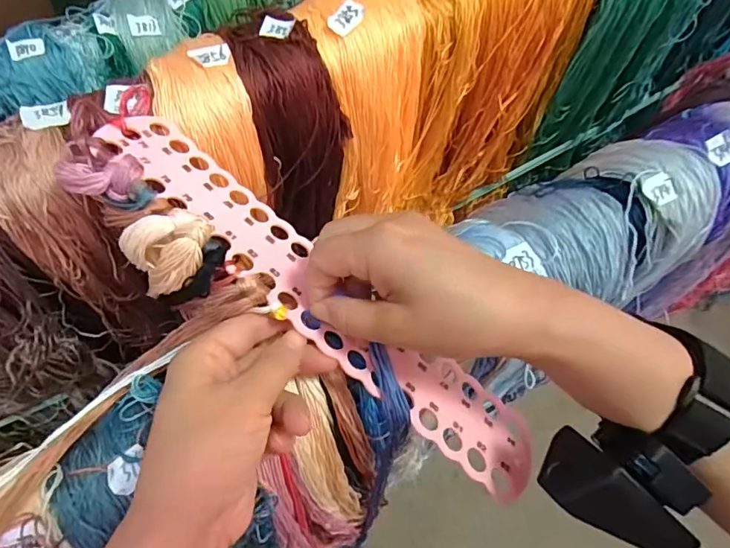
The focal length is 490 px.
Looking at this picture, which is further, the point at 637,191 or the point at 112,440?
the point at 637,191

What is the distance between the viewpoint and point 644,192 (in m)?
0.337

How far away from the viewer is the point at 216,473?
0.606ft

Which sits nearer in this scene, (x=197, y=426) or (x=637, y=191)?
(x=197, y=426)

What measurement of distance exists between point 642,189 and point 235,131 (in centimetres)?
26.6

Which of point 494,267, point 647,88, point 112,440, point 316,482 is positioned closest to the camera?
point 494,267

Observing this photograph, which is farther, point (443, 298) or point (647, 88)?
point (647, 88)

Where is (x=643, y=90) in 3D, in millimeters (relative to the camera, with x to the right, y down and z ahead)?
(296, -197, 556)

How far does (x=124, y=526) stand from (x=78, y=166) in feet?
0.572

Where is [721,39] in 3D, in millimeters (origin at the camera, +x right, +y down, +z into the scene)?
(369, -245, 549)

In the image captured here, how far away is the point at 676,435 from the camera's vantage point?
0.719 feet

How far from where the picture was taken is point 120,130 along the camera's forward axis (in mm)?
261

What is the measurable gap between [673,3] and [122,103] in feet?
1.493

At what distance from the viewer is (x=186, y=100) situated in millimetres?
282

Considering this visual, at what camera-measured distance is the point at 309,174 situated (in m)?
0.356

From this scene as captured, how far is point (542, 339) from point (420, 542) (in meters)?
1.064

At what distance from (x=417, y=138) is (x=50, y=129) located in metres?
0.268

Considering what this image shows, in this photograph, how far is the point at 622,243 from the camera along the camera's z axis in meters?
0.332

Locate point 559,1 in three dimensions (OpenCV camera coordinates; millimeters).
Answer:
(142, -202, 378)

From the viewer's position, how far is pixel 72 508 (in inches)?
9.12

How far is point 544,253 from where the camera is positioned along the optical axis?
1.027ft

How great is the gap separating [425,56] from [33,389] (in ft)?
1.205

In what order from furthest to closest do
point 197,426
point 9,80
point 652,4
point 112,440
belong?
point 652,4, point 9,80, point 112,440, point 197,426
